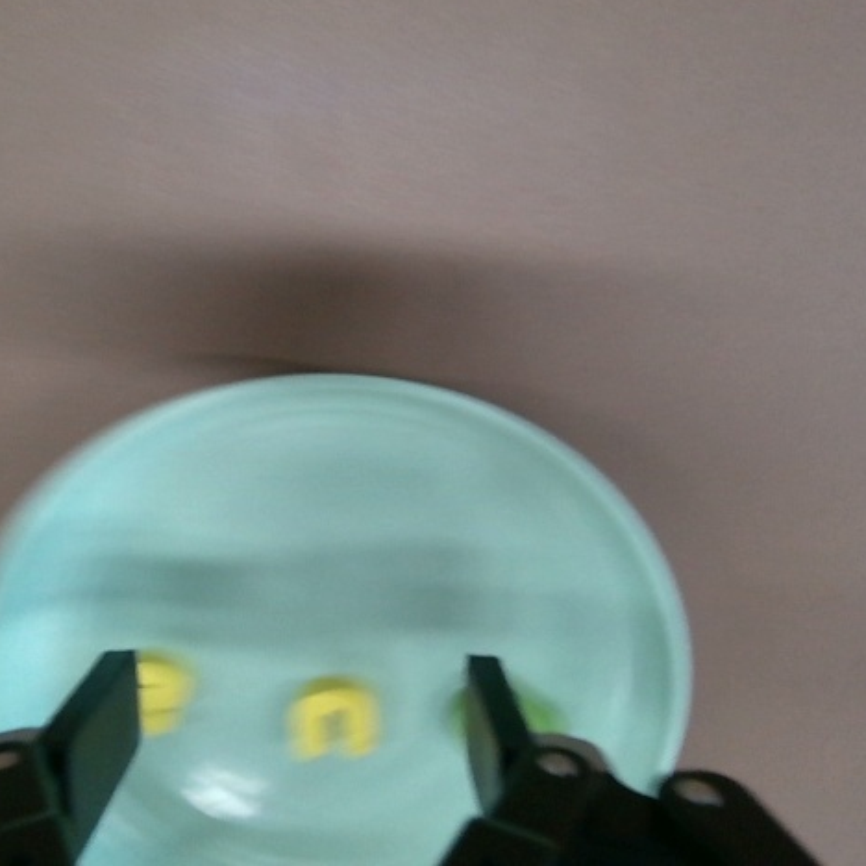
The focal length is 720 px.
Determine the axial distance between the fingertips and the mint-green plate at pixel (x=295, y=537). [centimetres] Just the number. 5.0
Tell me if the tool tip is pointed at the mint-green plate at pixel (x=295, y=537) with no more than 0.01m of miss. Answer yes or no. no
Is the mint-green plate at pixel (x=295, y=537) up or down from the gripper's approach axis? up
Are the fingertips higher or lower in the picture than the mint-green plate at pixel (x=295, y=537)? lower
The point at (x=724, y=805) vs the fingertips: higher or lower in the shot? lower
